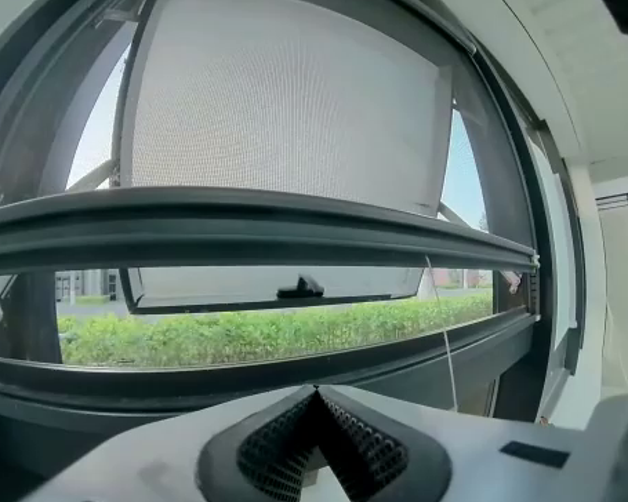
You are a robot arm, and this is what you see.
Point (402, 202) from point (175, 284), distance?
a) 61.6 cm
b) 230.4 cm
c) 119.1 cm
a
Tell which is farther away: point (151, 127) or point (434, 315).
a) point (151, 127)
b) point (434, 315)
b
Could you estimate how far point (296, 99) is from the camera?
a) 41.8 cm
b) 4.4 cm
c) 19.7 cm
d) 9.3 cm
a
